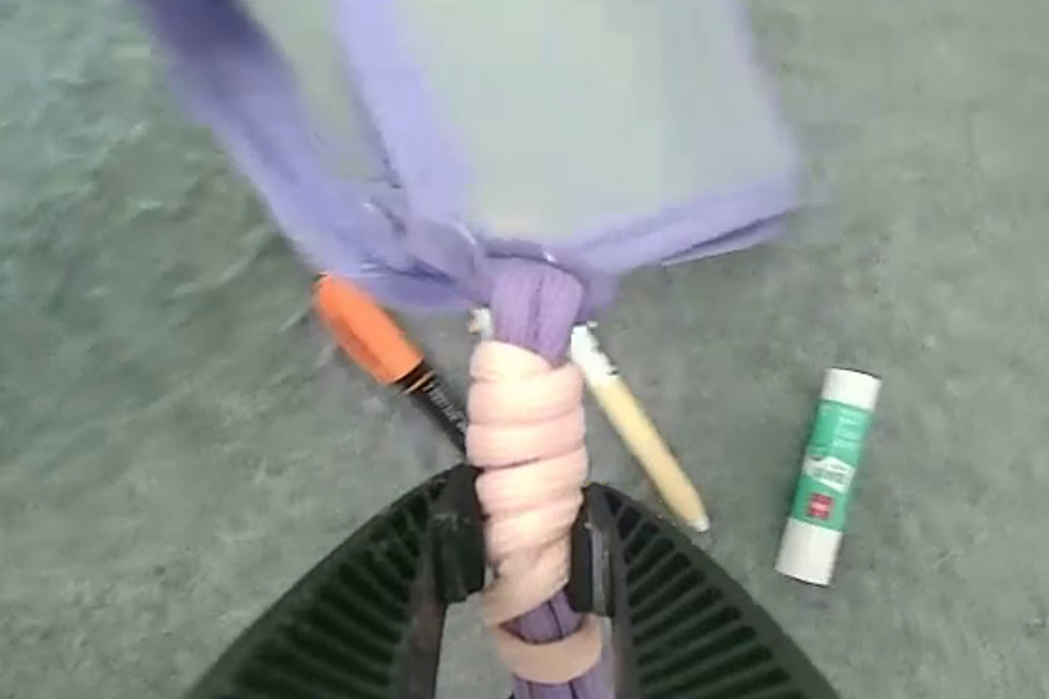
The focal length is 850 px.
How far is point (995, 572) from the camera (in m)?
0.36
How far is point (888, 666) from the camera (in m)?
0.35
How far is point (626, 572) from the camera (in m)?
0.11
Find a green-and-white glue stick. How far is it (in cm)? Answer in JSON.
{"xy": [828, 474], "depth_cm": 32.2}
